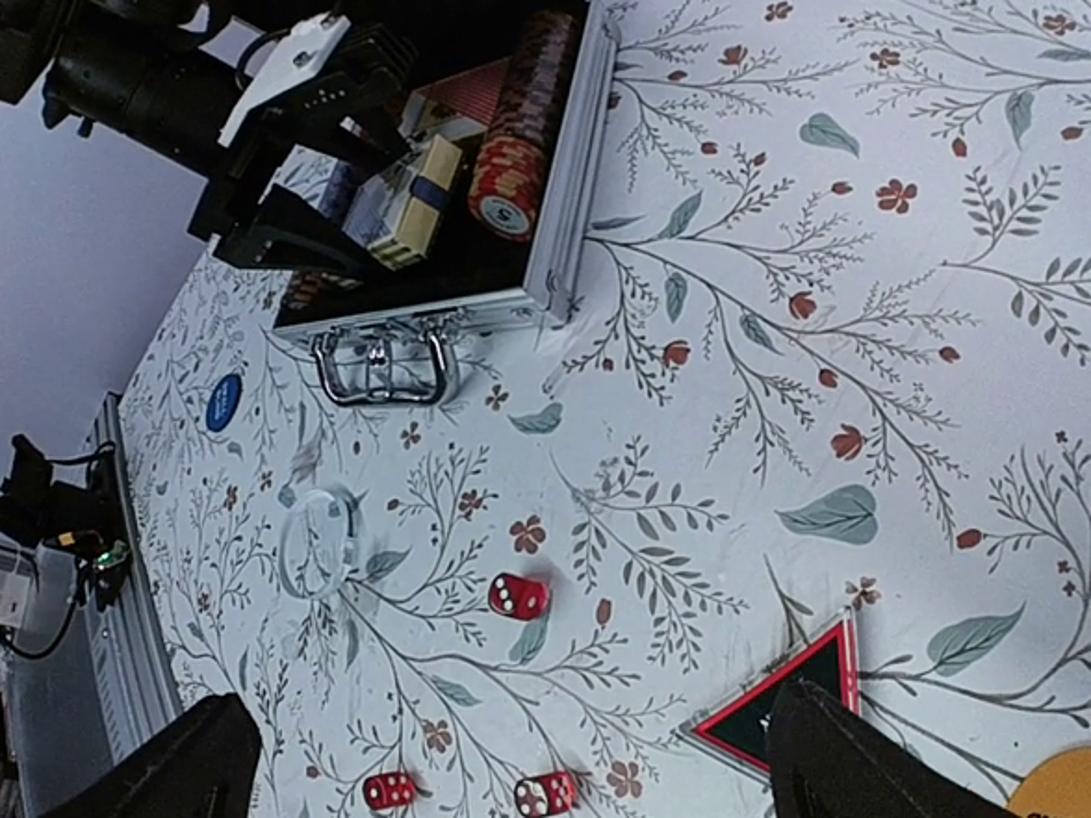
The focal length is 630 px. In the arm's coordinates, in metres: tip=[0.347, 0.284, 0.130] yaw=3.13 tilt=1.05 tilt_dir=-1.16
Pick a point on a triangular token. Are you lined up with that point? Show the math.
Triangular token: at (730, 729)
Going straight down, the gripper lands at: (727, 706)
Gap right in the image ≈ 0.000 m
Gap up in the image ≈ -0.008 m
Image right, in the arm's axes = (cos(yaw), sin(yaw)) = (cos(3.13), sin(3.13)) = (-1.000, 0.012)
Image up, in the arm's axes = (-sin(yaw), cos(yaw)) = (-0.012, -1.000)
Move = gap right × image right + gap up × image up = 0.000 × (-1.000, 0.012) + (-0.008) × (-0.012, -1.000) = (0.000, 0.008) m
Target = tip + move = (0.347, 0.284) + (0.000, 0.008) = (0.347, 0.292) m
Length of the move = √(0.000² + 0.008²) = 0.008 m
Lined up (within 0.02 m)? 0.008 < 0.02, so yes
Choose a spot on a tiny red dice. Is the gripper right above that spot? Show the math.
Tiny red dice: at (516, 598)
Going straight down, the gripper lands at: (727, 706)
Gap right in the image ≈ -0.074 m
Gap up in the image ≈ 0.046 m
Image right, in the arm's axes = (cos(yaw), sin(yaw)) = (cos(3.13), sin(3.13)) = (-1.000, 0.012)
Image up, in the arm's axes = (-sin(yaw), cos(yaw)) = (-0.012, -1.000)
Move = gap right × image right + gap up × image up = -0.074 × (-1.000, 0.012) + 0.046 × (-0.012, -1.000) = (0.073, -0.047) m
Target = tip + move = (0.347, 0.284) + (0.073, -0.047) = (0.420, 0.237) m
Length of the move = √(0.073² + (-0.047)²) = 0.087 m
Lined up (within 0.02 m)? 0.087 ≥ 0.02, so no
